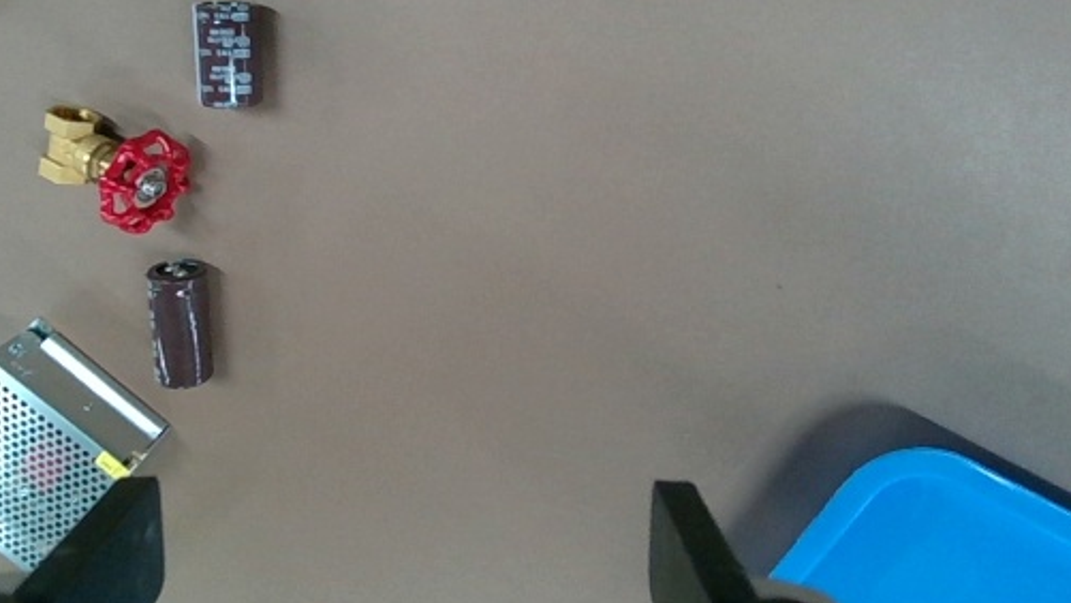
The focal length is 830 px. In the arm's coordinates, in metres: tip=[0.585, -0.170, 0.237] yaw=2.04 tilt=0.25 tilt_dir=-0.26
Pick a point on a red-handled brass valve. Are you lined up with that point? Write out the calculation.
Red-handled brass valve: at (120, 167)
Going straight down, the gripper lands at: (519, 207)
Gap right in the image ≈ -0.180 m
Gap up in the image ≈ 0.025 m
Image right, in the arm's axes = (cos(yaw), sin(yaw)) = (cos(2.04), sin(2.04)) = (-0.452, 0.892)
Image up, in the arm's axes = (-sin(yaw), cos(yaw)) = (-0.892, -0.452)
Move = gap right × image right + gap up × image up = -0.180 × (-0.452, 0.892) + 0.025 × (-0.892, -0.452) = (0.059, -0.172) m
Goal = tip + move = (0.585, -0.170) + (0.059, -0.172) = (0.644, -0.342) m
Distance to move = √(0.059² + (-0.172)²) = 0.182 m
Lined up (within 0.02 m)? 0.182 ≥ 0.02, so no
